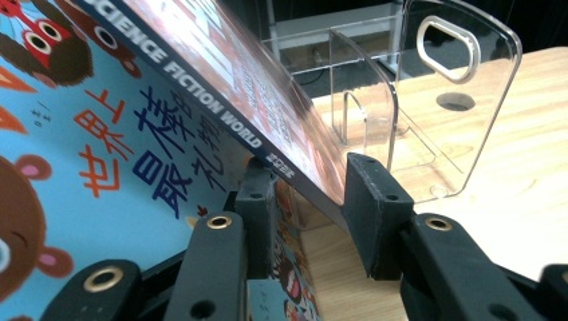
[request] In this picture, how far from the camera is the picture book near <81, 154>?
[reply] The camera is 3.5 in from the picture book near <81, 154>.
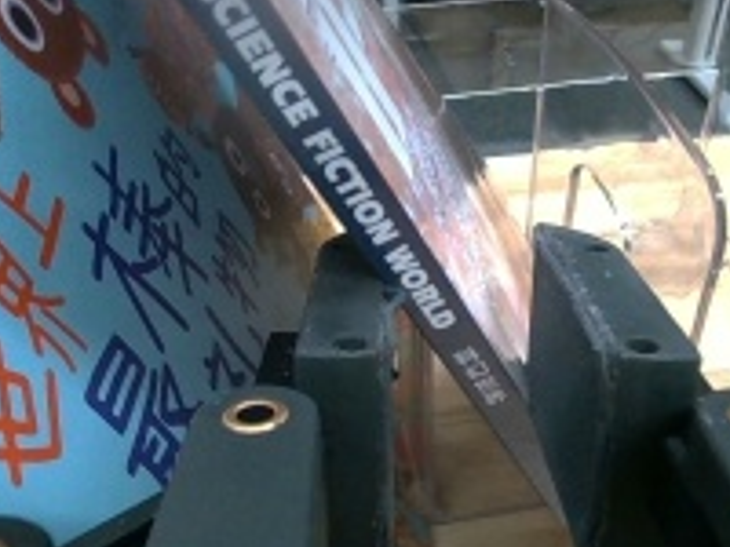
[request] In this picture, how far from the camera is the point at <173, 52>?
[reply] The camera is 8.5 in from the point at <173, 52>.
